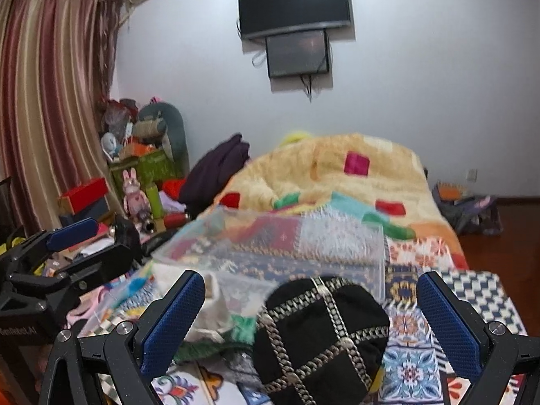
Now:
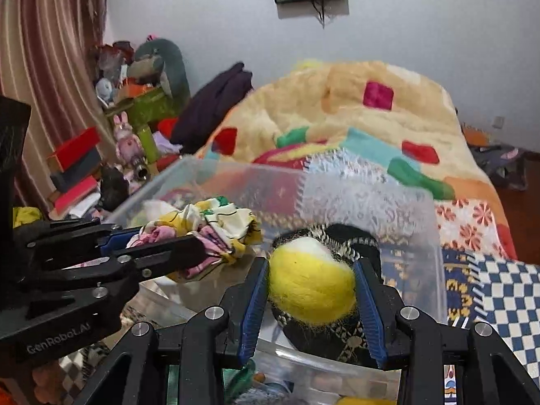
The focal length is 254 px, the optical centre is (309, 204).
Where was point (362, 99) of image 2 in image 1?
[343, 168]
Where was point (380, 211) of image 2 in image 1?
[354, 246]
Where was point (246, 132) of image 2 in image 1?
[247, 196]
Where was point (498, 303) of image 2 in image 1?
hidden
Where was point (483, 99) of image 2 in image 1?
[456, 156]
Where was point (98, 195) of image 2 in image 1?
[110, 240]
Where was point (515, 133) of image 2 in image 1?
[488, 182]
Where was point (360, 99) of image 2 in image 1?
[341, 168]
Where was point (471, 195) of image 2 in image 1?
[429, 234]
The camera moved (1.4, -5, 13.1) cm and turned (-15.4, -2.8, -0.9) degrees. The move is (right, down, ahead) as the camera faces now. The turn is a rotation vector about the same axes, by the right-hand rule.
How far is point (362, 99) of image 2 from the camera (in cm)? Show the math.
Match in image 1: (343, 168)
Lens distortion: too large to triangulate
Estimated depth ≈ 65.5 cm
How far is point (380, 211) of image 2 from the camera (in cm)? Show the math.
Match in image 1: (354, 246)
Lens distortion: small
Corrected for the turn = (354, 246) rotated by (15.4, 2.8, 0.9) degrees = (366, 178)
Disparity in y = 178 − 211 = -33 px
Pixels from centre = 178 − 204 = -26 px
Depth = (focal length × move down − pixels from centre × move ahead) / disparity = (254 × (-5) − (-26) × 13.1) / (-33) = (-1270 − (-340.6)) / (-33) = -929.4 / (-33) = 28.2 cm
